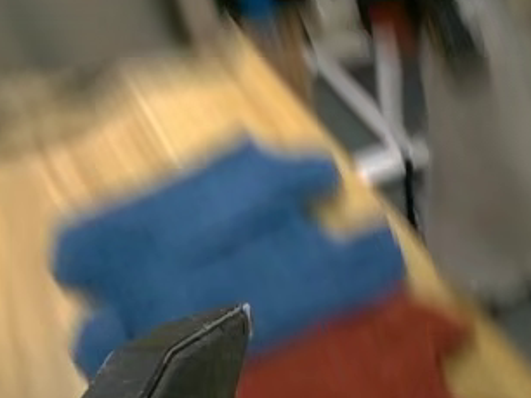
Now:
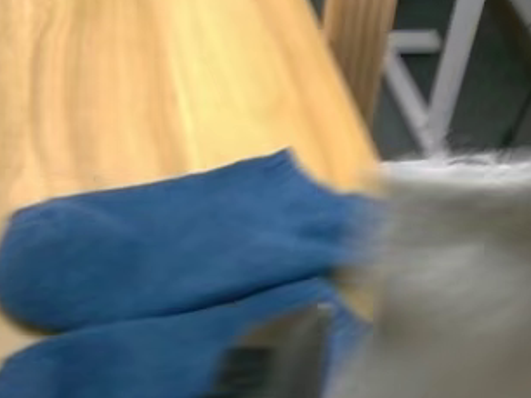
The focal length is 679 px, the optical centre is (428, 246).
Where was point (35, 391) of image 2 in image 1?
[110, 331]
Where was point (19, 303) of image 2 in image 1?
[79, 289]
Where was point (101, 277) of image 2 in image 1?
[133, 256]
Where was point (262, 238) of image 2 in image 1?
[246, 202]
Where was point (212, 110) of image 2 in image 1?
[182, 126]
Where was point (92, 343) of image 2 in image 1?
[140, 295]
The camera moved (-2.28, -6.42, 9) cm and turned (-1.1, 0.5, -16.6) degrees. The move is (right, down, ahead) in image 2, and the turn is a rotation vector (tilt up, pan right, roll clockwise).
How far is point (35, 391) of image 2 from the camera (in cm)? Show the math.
In image 1: (110, 331)
Lens distortion: too large to triangulate
Depth by eye ≈ 24.4 cm
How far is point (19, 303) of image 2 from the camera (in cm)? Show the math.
In image 1: (79, 289)
Lens distortion: small
With the camera's turn undone = (79, 289) rotated by (1.1, -0.5, 16.6) degrees = (76, 173)
Disparity in y = 173 − 303 = -130 px
Pixels from centre = 173 − 246 = -73 px
Depth = (focal length × move down − pixels from centre × move ahead) / disparity = (679 × (-6.42) − (-73) × 9) / (-130) = (-4359.18 − (-657)) / (-130) = -3702.18 / (-130) = 28.5 cm
